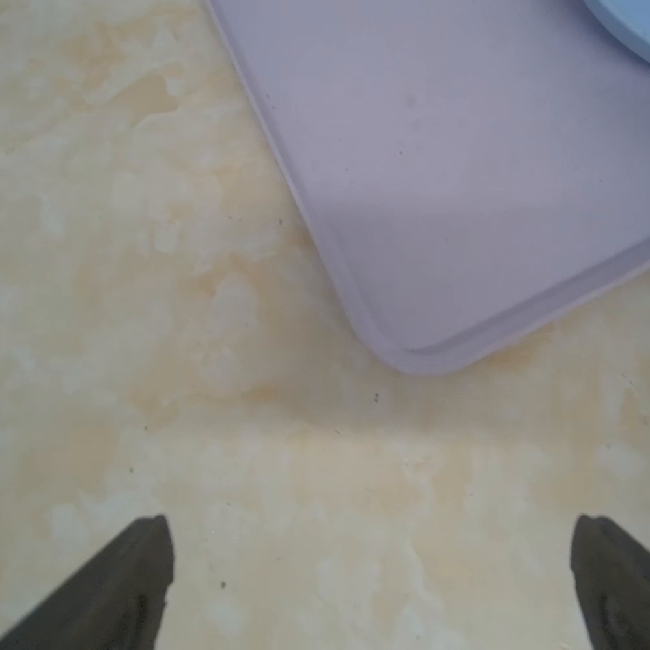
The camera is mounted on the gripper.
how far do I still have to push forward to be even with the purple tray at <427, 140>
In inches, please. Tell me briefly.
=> About 5.9 inches along the axis.
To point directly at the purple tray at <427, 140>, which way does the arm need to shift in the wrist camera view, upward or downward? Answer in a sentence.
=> Shift up.
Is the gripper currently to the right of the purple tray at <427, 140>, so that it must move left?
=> no
